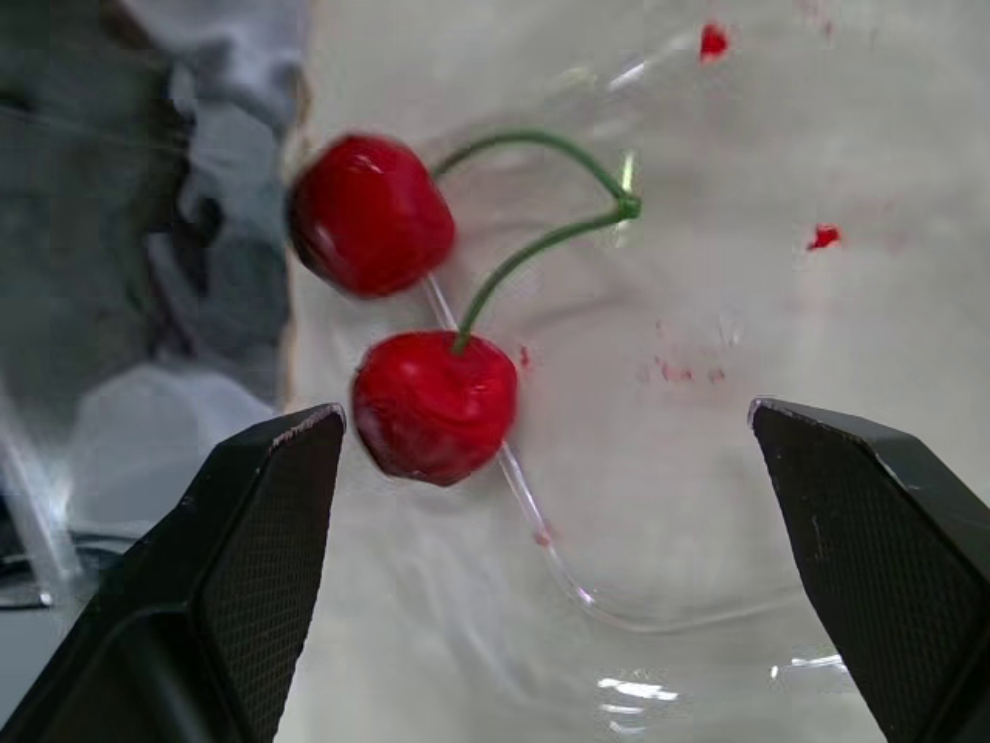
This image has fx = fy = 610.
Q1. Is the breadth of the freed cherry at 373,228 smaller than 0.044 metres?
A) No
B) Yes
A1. B)

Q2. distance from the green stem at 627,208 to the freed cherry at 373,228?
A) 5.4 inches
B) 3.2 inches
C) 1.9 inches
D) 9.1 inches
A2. C)

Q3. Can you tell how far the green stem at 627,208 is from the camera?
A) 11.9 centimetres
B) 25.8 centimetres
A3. A)

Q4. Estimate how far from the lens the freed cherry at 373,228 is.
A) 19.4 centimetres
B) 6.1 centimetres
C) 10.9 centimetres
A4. C)

